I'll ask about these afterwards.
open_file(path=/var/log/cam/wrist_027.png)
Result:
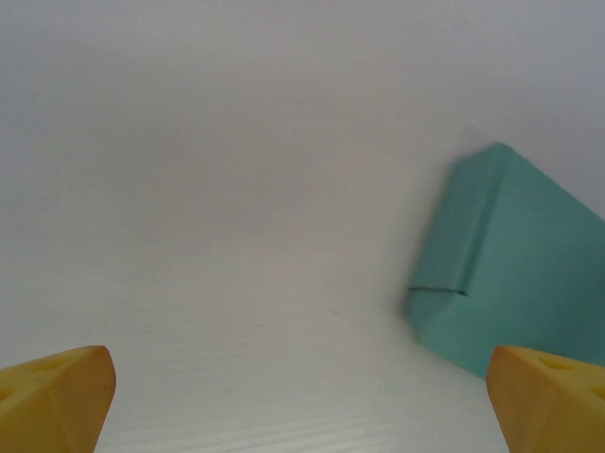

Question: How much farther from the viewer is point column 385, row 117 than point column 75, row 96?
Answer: 62 mm

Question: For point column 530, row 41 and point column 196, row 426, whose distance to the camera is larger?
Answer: point column 530, row 41

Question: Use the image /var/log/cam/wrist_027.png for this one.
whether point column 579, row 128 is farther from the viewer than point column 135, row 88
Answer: yes

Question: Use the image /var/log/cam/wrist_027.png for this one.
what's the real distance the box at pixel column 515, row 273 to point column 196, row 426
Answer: 193 mm

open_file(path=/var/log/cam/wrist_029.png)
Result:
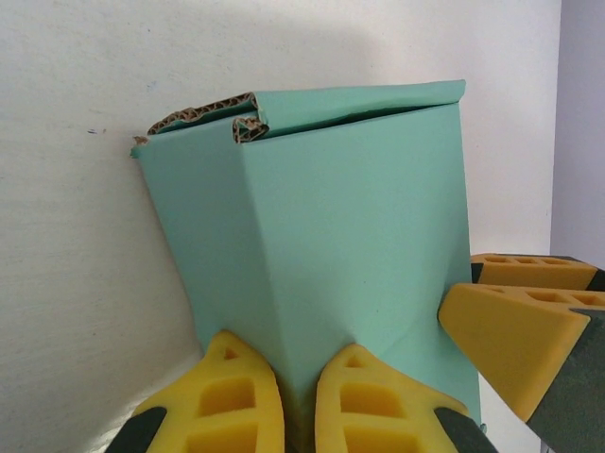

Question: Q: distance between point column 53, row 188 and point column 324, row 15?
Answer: 111 mm

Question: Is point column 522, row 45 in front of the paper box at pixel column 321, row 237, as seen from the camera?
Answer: no

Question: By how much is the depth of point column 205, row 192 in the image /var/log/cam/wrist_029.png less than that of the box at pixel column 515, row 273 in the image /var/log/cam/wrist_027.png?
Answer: 141 mm

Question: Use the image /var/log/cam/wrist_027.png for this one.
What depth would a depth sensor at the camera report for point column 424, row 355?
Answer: 235 mm

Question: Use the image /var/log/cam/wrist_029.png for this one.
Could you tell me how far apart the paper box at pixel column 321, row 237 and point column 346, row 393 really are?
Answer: 30 mm

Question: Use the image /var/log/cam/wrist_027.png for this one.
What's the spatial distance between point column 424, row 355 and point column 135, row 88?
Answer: 232 mm

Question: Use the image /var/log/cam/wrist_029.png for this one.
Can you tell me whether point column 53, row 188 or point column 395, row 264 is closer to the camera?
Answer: point column 53, row 188

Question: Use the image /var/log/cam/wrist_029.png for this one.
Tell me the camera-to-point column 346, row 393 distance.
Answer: 71 mm

